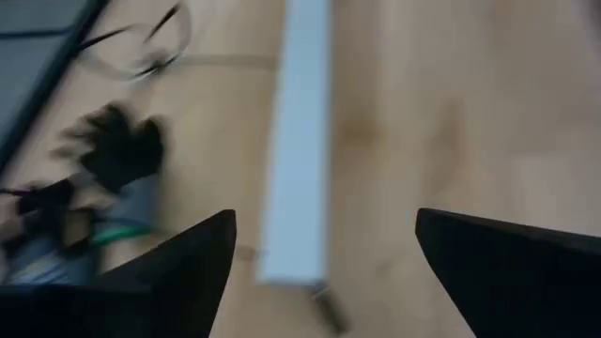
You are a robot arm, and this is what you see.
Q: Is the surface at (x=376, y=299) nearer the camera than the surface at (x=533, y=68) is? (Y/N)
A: Y
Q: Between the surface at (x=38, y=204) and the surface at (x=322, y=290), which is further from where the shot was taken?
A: the surface at (x=38, y=204)
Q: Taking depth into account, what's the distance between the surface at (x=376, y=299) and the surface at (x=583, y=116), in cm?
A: approx. 28 cm
